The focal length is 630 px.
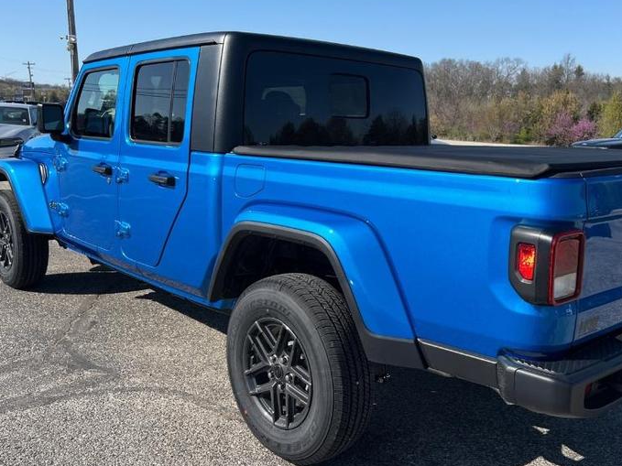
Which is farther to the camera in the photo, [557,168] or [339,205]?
[339,205]

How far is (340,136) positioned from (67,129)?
213cm

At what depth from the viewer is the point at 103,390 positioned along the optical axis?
364 cm

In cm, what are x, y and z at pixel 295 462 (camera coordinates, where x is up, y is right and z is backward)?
(-102, -7, -282)

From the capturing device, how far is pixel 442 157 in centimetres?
229

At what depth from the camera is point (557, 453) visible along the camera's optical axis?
2958 mm

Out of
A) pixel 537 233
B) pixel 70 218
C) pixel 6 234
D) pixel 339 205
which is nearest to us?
pixel 537 233

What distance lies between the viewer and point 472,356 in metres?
2.27

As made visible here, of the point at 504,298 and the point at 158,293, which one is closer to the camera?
the point at 504,298

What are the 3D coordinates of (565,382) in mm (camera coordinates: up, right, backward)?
(-492, 838, -2042)

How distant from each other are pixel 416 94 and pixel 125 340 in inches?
104

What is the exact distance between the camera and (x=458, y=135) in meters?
41.7

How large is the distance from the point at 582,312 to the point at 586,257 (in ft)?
0.66

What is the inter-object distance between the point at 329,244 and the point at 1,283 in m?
4.40

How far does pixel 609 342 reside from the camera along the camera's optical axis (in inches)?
91.4

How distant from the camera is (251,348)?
120 inches

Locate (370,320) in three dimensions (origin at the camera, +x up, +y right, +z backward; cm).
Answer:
(-35, 24, -250)

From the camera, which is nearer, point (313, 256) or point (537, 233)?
point (537, 233)

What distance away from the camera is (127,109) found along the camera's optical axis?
400 cm

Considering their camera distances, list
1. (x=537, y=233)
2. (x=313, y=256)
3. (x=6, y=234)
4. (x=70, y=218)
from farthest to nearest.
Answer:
(x=6, y=234)
(x=70, y=218)
(x=313, y=256)
(x=537, y=233)

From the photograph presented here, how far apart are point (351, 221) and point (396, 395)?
1456 mm

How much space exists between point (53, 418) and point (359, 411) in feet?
5.46

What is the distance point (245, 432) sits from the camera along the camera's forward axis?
3.16m
